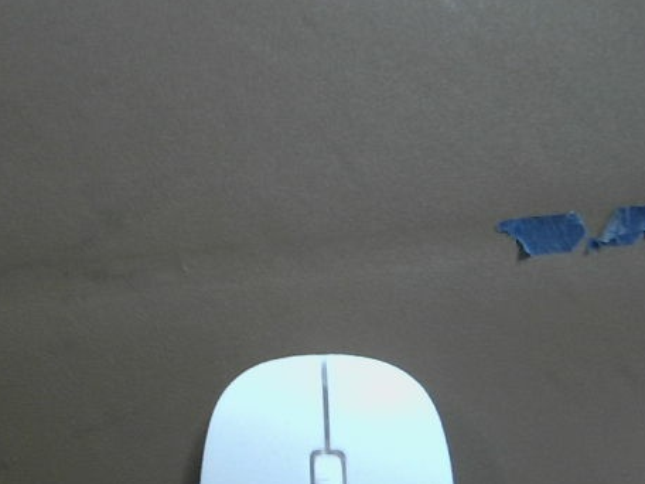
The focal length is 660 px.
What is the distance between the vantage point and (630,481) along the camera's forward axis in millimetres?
171

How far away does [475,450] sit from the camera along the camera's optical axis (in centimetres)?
16.8

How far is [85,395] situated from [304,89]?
3.76 inches

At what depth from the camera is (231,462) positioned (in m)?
0.153

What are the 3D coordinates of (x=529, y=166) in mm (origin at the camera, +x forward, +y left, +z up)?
(174, -54, 20)

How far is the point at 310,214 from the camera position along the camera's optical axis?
0.169 meters

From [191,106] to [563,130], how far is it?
97 millimetres

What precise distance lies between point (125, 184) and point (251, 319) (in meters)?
0.047

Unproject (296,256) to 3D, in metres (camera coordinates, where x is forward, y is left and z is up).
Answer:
(0.168, 0.007, -0.004)

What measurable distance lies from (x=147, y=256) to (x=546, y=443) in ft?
0.362

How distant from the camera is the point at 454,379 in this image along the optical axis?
16.9 cm

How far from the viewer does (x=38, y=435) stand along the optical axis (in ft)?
0.528

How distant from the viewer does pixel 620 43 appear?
0.177 m

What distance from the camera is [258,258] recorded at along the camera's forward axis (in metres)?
0.167

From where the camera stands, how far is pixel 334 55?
0.172 meters

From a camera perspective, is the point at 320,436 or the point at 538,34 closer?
the point at 320,436

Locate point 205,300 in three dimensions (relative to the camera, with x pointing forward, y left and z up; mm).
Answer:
(166, 30, -15)

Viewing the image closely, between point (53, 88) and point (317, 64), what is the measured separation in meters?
0.069

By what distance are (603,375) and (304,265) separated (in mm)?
80
